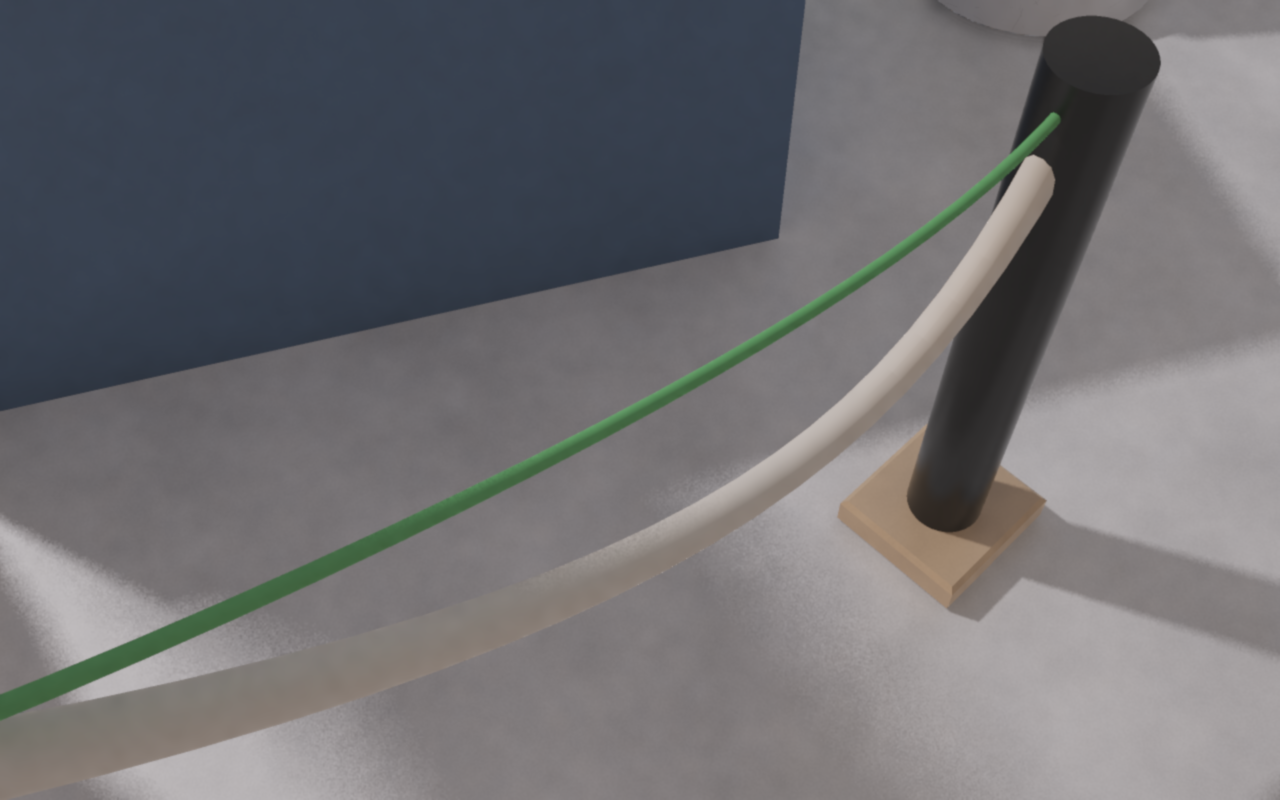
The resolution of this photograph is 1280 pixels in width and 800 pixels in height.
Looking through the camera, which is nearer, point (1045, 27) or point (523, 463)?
point (523, 463)

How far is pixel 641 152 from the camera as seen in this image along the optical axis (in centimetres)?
54.8

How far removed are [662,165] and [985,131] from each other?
0.19 meters

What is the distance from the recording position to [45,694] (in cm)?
18.5

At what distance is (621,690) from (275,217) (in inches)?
8.78

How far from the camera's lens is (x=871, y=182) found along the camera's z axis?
637mm

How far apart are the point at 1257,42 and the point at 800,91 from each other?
236mm

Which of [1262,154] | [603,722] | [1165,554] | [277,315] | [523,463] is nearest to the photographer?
[523,463]

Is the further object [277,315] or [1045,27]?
[1045,27]

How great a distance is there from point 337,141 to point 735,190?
6.85 inches

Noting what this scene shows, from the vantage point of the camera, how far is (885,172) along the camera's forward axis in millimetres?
640

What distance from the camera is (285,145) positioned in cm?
49.4

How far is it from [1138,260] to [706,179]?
202mm

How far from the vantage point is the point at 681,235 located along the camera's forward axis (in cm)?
59.7

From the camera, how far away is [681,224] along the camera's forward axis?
0.59m

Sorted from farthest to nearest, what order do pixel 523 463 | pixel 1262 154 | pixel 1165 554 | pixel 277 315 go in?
pixel 1262 154, pixel 277 315, pixel 1165 554, pixel 523 463

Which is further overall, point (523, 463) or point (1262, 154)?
point (1262, 154)

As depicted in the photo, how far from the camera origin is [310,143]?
497mm

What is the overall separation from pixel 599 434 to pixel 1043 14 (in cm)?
50.5

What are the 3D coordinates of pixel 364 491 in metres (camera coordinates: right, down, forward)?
(-0.111, 0.037, 0.546)

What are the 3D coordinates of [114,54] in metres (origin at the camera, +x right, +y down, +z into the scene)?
(-0.172, -0.113, 0.444)

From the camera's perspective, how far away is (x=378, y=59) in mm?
474

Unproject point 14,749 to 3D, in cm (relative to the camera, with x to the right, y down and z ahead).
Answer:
(-8.5, 4.8, 18.5)
